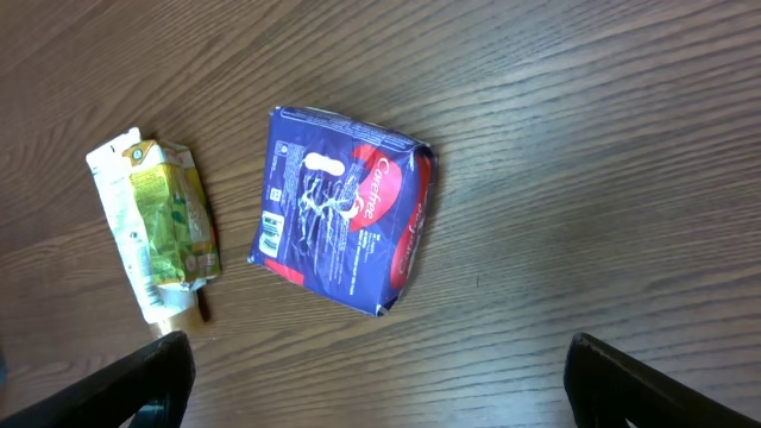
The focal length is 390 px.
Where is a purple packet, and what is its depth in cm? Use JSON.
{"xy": [350, 172], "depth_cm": 25.8}
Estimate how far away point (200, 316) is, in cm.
39.9
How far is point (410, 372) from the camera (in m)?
0.330
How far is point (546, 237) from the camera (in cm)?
27.6
